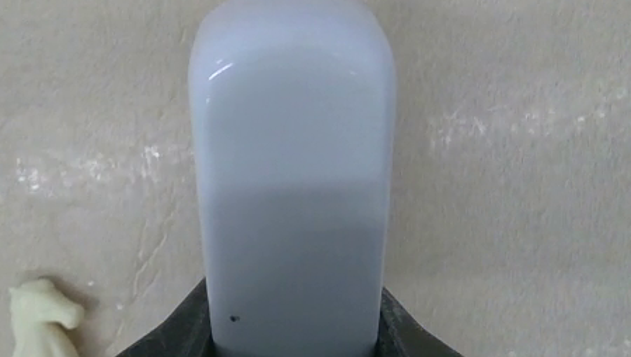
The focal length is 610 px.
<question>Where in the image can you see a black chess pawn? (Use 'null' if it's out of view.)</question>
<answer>null</answer>
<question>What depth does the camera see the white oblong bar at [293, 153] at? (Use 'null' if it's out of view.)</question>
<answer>0.079 m.</answer>
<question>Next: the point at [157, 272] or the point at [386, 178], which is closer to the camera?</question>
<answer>The point at [386, 178].</answer>
